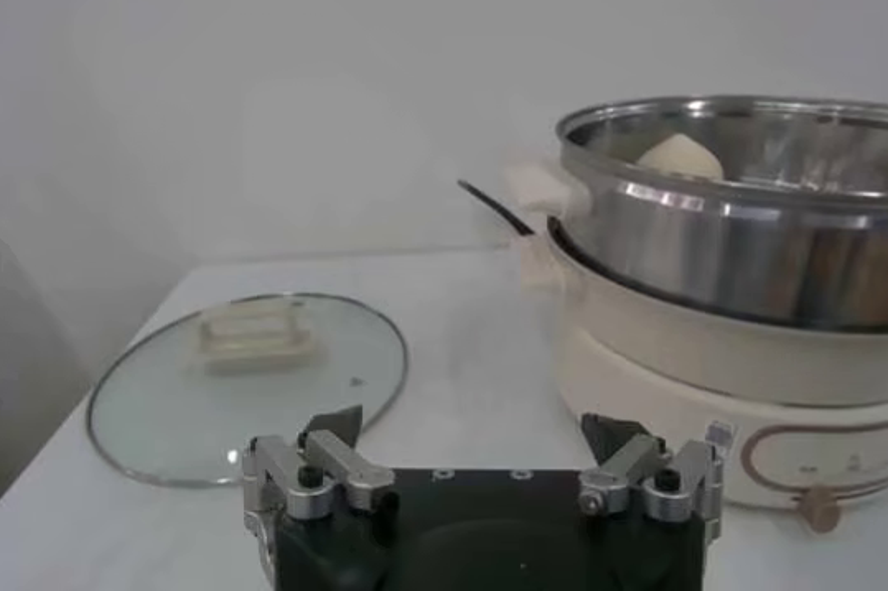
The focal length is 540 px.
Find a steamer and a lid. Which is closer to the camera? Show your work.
Steamer: at (771, 200), depth ≈ 26.4 cm
Lid: at (252, 381), depth ≈ 48.1 cm
Compare the depths: 26.4 < 48.1
Answer: steamer
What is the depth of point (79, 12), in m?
0.571
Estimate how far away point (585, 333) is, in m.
0.383
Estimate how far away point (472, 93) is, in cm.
63.3
